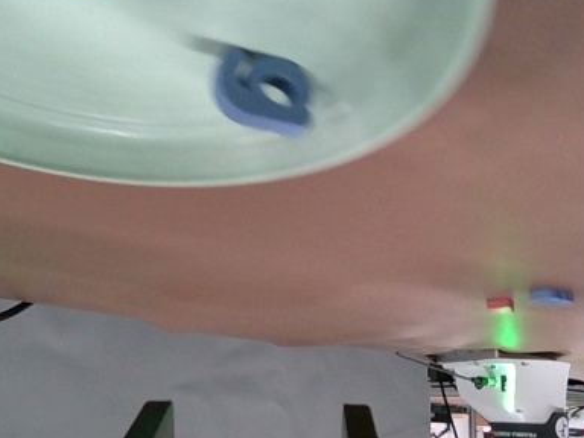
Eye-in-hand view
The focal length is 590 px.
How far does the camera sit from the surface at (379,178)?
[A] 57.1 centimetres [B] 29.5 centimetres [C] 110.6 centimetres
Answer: B
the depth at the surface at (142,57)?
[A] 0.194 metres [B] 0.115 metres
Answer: A
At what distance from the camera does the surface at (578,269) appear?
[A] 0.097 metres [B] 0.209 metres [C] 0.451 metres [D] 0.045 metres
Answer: C
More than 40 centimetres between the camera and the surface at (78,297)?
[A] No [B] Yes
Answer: B
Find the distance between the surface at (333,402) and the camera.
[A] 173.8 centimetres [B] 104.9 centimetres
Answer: A
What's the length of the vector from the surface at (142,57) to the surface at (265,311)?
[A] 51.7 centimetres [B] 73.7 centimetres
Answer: A
